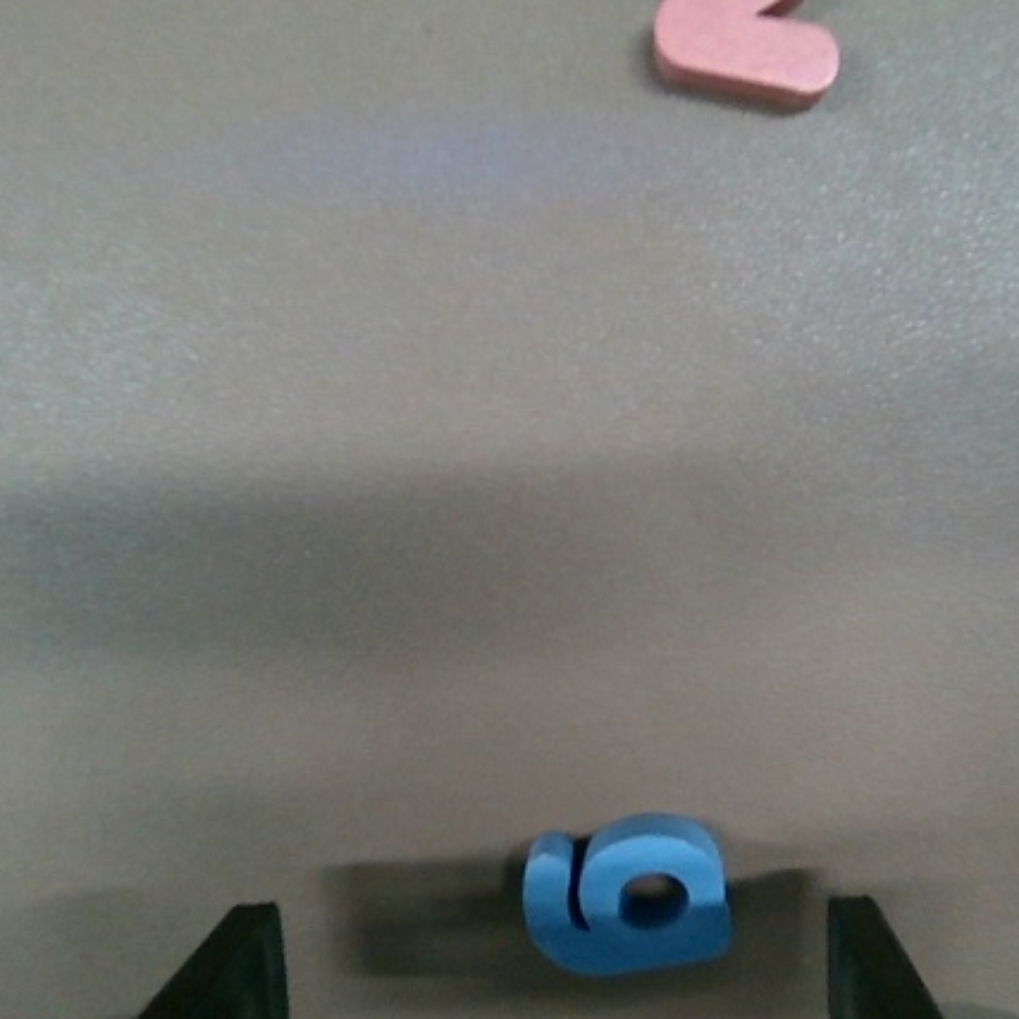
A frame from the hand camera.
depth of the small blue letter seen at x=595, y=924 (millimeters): 148
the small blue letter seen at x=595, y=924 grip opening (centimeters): 3.2
